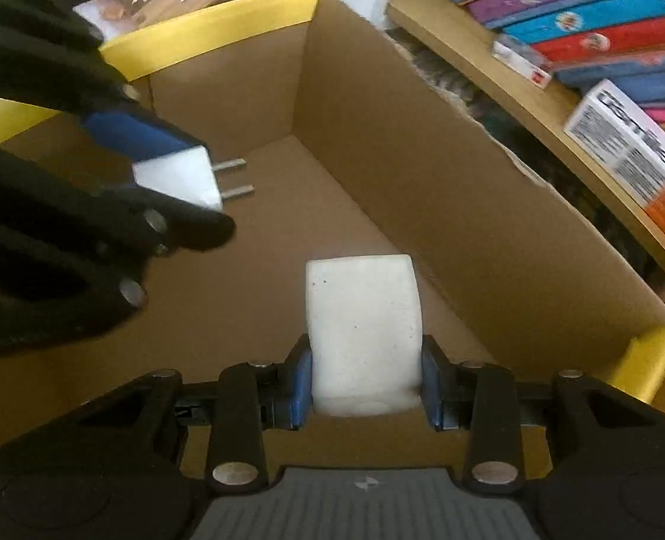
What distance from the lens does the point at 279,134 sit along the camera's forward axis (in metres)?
0.28

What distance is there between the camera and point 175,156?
0.501ft

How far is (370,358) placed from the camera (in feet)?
0.43

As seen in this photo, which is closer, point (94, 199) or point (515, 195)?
point (94, 199)

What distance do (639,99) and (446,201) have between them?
22.8 cm

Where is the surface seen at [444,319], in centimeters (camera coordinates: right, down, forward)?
(6.3, 2.9, 24.4)

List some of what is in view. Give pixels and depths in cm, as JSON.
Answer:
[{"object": "white foam block", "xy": [362, 326], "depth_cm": 13.5}]

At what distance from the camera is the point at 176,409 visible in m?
0.09

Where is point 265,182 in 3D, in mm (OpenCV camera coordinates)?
(-42, -55, 272)

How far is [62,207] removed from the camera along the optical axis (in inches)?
3.47

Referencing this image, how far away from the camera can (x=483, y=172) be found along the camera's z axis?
0.570ft

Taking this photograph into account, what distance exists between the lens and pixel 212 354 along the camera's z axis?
0.22m

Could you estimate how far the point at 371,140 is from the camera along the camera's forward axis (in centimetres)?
22.1

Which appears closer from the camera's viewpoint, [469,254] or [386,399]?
[386,399]

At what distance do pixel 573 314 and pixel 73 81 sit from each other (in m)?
0.21

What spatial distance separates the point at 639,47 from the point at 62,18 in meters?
0.36

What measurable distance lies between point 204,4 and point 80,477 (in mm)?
375

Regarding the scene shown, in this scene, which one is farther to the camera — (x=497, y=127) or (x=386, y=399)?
(x=497, y=127)
